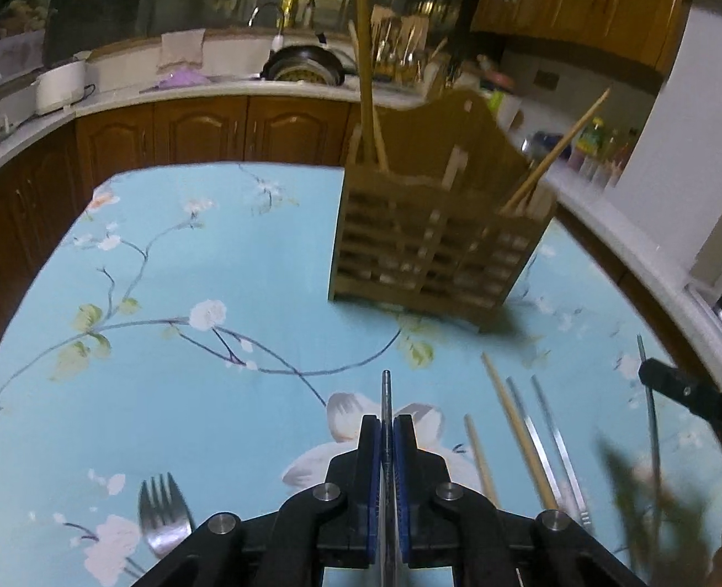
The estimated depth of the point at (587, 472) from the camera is 7 in.
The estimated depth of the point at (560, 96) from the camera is 46 in.
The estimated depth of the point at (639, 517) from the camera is 6 in.
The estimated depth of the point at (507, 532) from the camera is 2 in.
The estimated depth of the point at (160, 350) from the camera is 8 in.
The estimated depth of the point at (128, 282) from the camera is 10 in.
